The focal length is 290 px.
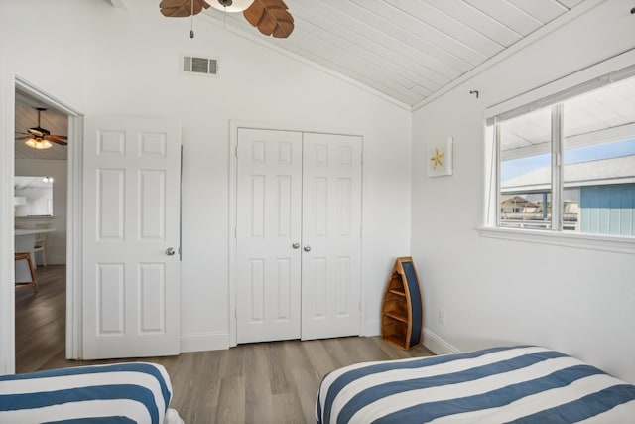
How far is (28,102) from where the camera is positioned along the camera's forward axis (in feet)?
8.39

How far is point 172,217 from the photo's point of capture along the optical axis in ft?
8.43

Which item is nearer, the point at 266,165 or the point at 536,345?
the point at 536,345

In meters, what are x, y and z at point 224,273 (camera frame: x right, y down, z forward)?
(-0.87, 0.58, 2.77)

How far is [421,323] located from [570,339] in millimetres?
1375

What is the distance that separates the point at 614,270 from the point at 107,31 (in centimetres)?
390

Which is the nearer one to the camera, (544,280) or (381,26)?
(544,280)

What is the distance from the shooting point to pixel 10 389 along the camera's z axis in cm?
112

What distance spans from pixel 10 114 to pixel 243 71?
173cm

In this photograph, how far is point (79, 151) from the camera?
2.49 meters

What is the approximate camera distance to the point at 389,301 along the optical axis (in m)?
3.09

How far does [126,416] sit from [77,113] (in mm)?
2433

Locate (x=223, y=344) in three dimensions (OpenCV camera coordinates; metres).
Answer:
(-0.87, 1.23, 2.75)

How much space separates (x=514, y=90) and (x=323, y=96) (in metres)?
1.65

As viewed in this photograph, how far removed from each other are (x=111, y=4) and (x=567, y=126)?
3.60m

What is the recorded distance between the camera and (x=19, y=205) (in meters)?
6.64

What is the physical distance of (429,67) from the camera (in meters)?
2.47

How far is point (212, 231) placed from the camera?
2752mm

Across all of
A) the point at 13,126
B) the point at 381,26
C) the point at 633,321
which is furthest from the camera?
the point at 381,26

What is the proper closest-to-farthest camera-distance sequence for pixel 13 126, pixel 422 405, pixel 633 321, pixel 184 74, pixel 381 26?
pixel 422 405, pixel 633 321, pixel 13 126, pixel 381 26, pixel 184 74

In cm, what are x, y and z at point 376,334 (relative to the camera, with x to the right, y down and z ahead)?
(62, 129, 312)

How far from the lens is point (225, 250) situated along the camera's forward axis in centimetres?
277

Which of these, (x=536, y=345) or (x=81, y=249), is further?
(x=81, y=249)
